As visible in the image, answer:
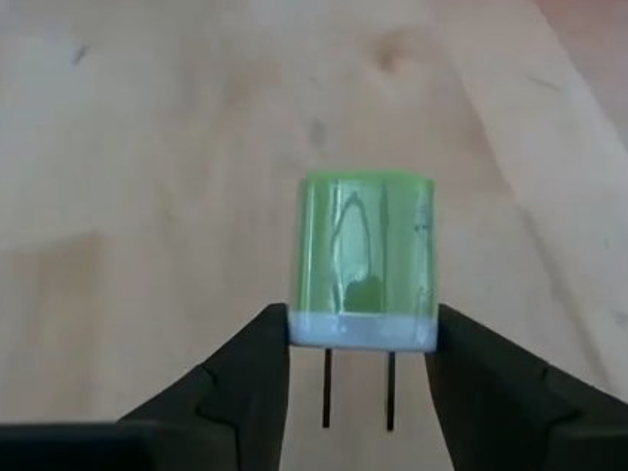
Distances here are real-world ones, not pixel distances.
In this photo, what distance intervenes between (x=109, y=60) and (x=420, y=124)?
0.132 m

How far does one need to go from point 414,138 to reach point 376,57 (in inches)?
1.75

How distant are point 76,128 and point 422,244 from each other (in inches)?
5.97

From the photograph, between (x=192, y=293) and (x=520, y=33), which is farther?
(x=520, y=33)

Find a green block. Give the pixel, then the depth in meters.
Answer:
(367, 259), 0.089 meters

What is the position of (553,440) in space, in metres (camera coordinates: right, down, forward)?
(0.029, 0.025, 0.058)

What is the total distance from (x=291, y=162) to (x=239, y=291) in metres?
0.051

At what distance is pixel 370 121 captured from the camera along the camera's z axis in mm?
179

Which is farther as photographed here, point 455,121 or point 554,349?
point 455,121

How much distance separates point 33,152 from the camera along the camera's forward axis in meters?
0.178

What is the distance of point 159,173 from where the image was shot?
0.561 ft

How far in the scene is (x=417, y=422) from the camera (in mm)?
127

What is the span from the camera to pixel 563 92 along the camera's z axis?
0.596 feet

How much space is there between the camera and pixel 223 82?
19.1 centimetres

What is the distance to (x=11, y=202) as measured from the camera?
0.167m

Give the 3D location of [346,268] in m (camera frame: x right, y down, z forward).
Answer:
(0.006, 0.006, 0.089)

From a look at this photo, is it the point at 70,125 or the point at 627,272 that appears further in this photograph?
the point at 70,125

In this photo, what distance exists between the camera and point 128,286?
0.150m
